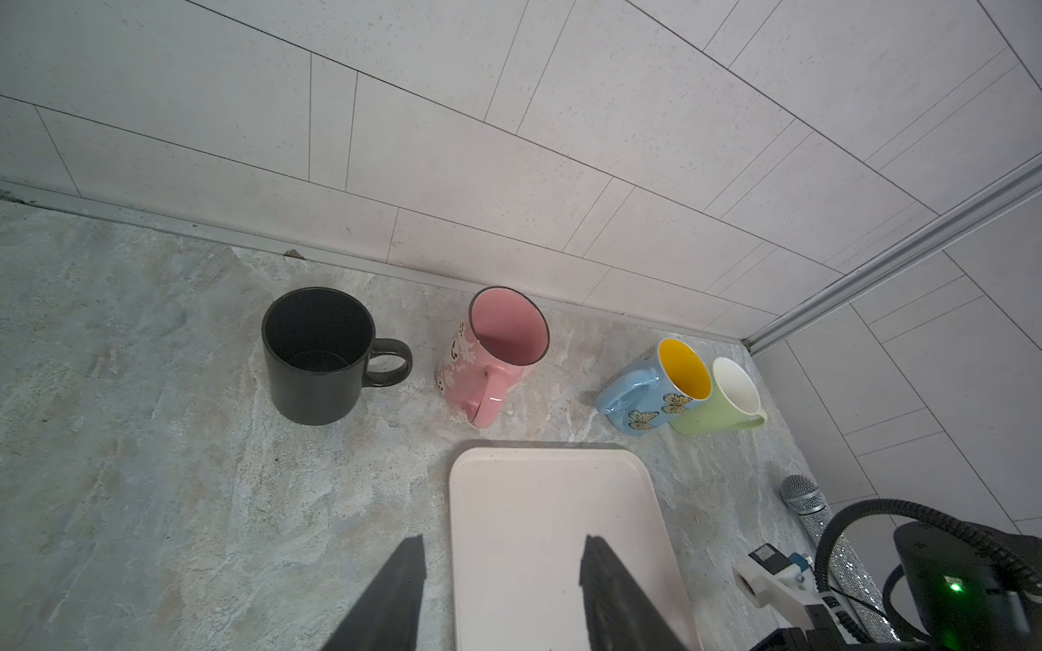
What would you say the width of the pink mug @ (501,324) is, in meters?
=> about 0.075 meters
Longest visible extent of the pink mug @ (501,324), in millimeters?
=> about 133 millimeters
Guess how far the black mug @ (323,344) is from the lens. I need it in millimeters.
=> about 357 millimeters
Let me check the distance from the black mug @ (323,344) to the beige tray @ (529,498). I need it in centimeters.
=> about 25.7 centimeters
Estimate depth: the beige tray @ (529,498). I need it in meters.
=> about 0.388 meters
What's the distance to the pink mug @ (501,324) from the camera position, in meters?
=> about 0.397 meters
